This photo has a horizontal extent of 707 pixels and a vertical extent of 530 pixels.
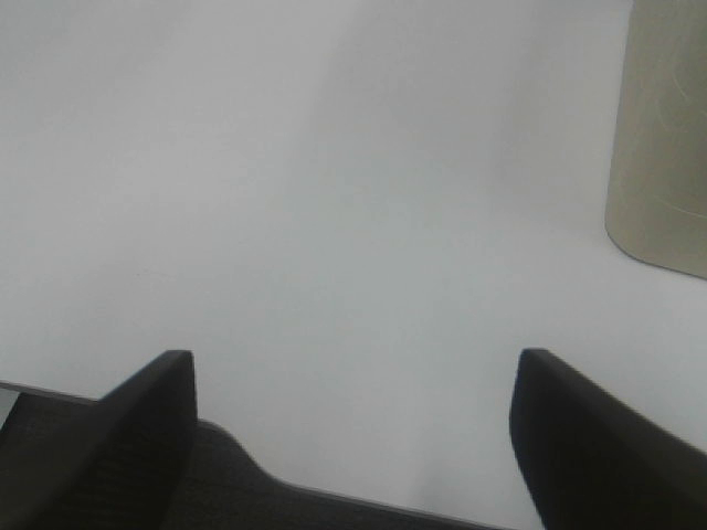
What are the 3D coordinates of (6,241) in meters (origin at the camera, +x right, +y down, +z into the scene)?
(-0.251, -0.003, 0.403)

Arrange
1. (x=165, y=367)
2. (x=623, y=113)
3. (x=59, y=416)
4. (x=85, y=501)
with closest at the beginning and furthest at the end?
(x=85, y=501) < (x=165, y=367) < (x=59, y=416) < (x=623, y=113)

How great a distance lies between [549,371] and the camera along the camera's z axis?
0.104 meters

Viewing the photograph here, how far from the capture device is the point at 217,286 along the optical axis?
0.383 meters

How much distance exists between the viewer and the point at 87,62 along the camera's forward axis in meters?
0.514

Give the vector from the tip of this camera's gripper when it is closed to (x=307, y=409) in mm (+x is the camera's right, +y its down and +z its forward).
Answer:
(-28, 68, 217)

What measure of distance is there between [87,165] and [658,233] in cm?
42.3

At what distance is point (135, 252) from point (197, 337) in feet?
0.279

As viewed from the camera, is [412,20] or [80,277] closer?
[80,277]

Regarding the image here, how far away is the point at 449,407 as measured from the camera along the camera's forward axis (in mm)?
339

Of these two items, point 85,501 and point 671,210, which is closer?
point 85,501

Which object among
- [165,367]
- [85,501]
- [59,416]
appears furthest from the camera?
[59,416]

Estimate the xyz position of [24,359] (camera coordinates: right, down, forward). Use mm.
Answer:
(-208, 72, 354)

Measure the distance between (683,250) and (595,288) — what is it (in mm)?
59

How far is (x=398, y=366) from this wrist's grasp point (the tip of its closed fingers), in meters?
0.238

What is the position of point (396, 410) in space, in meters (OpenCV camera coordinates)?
(0.026, 0.100, 0.338)

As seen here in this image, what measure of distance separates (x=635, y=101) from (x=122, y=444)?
436 mm

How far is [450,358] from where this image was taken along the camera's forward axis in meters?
0.356

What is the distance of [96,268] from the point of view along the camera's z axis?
0.390 metres

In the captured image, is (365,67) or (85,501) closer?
(85,501)

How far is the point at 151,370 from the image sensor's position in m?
0.104

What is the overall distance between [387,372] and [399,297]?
5.5 cm

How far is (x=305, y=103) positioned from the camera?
48.7 centimetres

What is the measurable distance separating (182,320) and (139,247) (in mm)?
70

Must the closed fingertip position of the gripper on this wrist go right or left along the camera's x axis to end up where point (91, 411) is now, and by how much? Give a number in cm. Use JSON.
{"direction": "left", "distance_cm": 4.3}

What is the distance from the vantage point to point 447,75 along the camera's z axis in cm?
50.9

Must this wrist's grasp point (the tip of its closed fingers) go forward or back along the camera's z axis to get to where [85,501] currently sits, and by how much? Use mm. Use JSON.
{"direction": "back", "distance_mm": 47}
